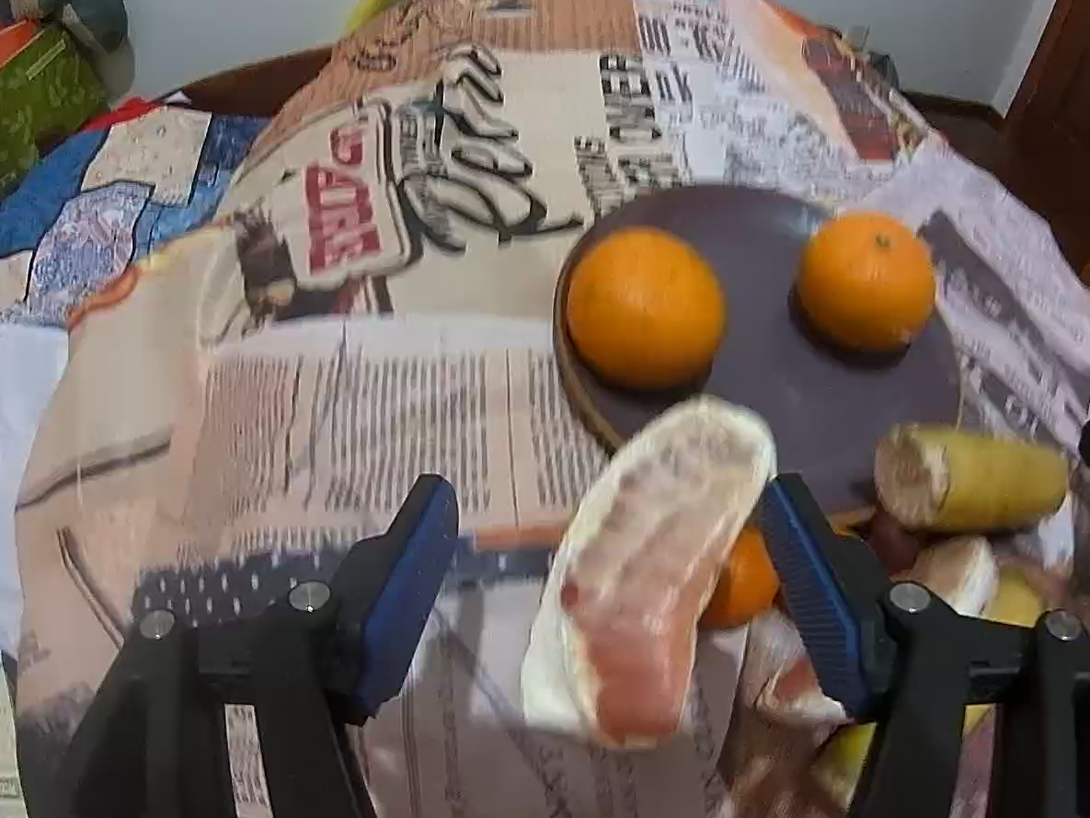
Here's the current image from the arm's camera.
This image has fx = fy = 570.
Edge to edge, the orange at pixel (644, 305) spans 6.1 cm.
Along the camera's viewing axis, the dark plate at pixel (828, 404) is 23.8 cm out.
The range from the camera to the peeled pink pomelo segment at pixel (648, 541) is 16.2 cm.
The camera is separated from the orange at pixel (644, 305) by 20.3 cm.
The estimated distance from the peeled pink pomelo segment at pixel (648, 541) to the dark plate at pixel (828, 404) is 11.9 cm.
